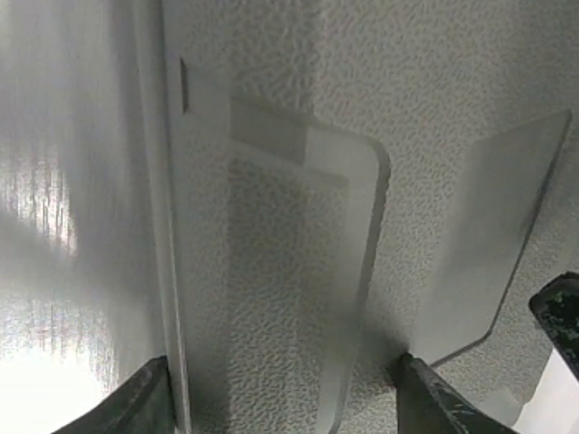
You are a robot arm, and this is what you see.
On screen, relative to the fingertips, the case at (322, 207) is higher.
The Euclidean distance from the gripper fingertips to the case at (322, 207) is 6.1 cm.
